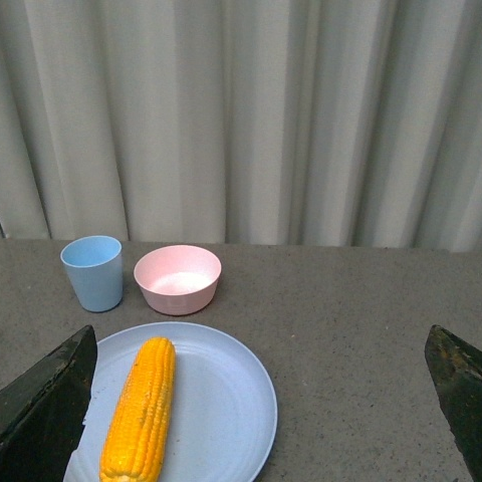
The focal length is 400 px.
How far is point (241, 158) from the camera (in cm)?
65.0
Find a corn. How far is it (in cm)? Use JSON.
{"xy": [136, 439], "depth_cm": 32.4}
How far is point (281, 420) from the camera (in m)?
0.396
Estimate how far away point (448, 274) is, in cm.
61.5
